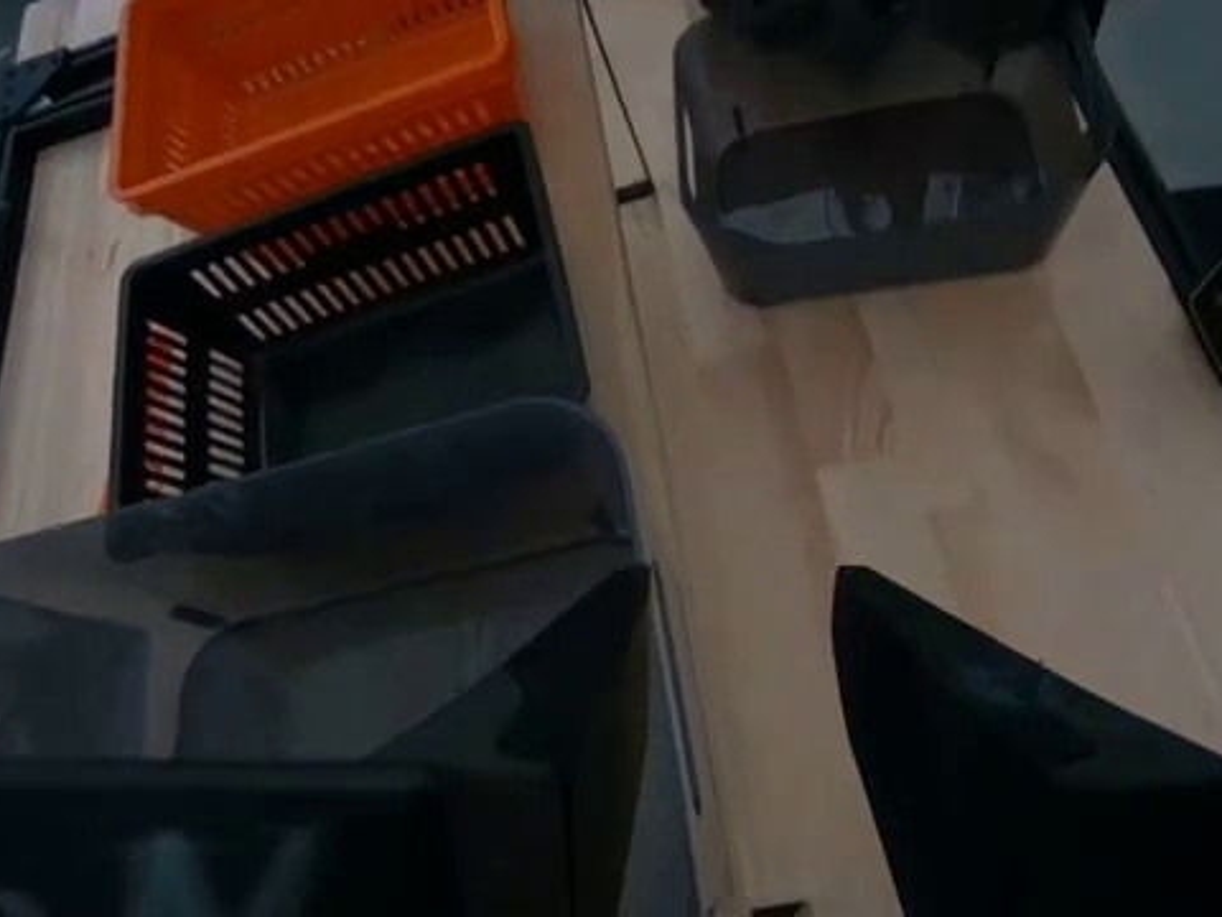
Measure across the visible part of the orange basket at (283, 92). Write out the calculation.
Physical size ≈ 15.2 cm
Opposite edges: (115, 115), (520, 115)
Size in pixels = 520 - 115 = 405 px
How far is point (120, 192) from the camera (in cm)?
28.5
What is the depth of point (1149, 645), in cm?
35.8
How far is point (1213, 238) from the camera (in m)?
0.422
